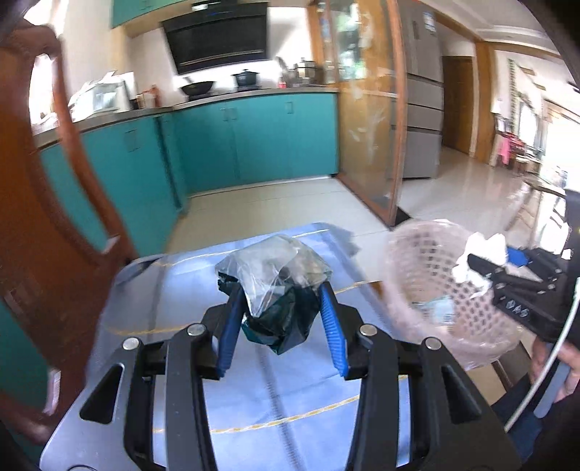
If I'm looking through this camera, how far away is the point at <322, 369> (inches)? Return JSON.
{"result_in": 8.4}
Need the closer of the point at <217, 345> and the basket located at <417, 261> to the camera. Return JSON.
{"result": "point at <217, 345>"}
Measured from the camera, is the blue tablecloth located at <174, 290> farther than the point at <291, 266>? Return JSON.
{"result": true}
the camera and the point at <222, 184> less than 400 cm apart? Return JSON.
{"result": true}
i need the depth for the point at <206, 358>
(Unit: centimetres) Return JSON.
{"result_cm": 6.5}
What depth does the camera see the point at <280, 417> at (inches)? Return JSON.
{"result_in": 6.7}
